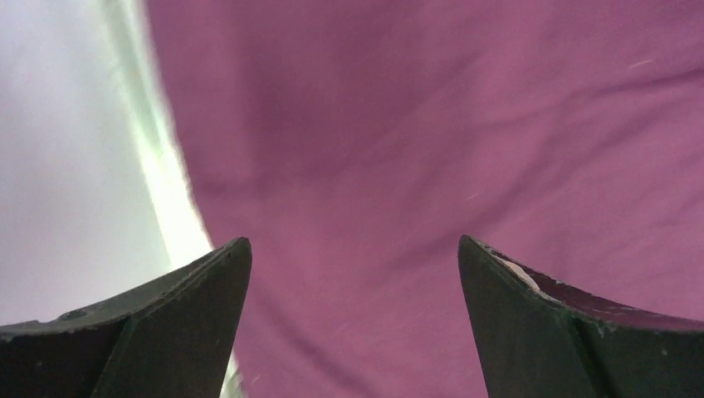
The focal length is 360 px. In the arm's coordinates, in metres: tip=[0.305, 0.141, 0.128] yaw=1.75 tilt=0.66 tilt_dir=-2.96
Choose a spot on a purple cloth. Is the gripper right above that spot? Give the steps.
Purple cloth: pixel (397, 124)
Spot straight below the gripper: (355, 189)
Gap right in the picture: about 0.030 m
Gap up in the picture: about 0.046 m
Picture right, in the arm's axes = (cos(yaw), sin(yaw)) = (cos(1.75), sin(1.75)) = (-0.178, 0.984)
Picture up, in the arm's axes = (-sin(yaw), cos(yaw)) = (-0.984, -0.178)
Move = gap right * picture right + gap up * picture up = 0.030 * (-0.178, 0.984) + 0.046 * (-0.984, -0.178) = (-0.051, 0.021) m
Goal = tip + move = (0.305, 0.141) + (-0.051, 0.021) = (0.254, 0.162) m
Distance to move = sqrt((-0.051)^2 + 0.021^2) = 0.055 m
Lined up (within 0.02 m)? 0.055 >= 0.02, so no
